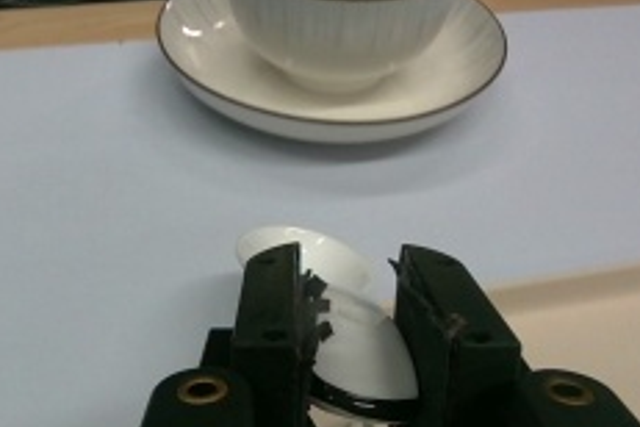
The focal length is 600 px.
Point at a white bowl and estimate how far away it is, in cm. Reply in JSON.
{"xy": [339, 6], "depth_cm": 24.5}
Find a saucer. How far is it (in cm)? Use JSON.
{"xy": [441, 81], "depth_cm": 31.6}
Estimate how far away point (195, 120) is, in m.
0.306
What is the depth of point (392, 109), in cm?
30.5
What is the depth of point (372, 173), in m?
0.283
